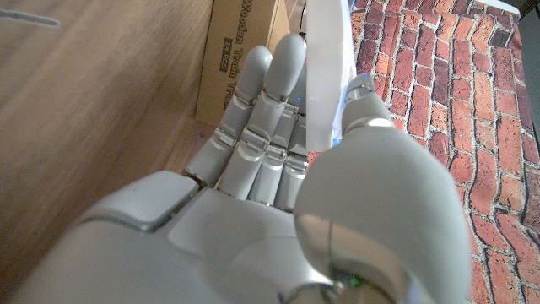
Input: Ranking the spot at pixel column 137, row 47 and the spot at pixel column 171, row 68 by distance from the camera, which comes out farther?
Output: The spot at pixel column 171, row 68
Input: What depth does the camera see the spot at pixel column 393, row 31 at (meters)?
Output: 0.732 m
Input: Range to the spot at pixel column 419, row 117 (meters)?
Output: 0.598 m
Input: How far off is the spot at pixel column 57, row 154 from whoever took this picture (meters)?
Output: 0.102 m
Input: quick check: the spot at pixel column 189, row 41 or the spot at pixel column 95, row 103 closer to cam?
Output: The spot at pixel column 95, row 103
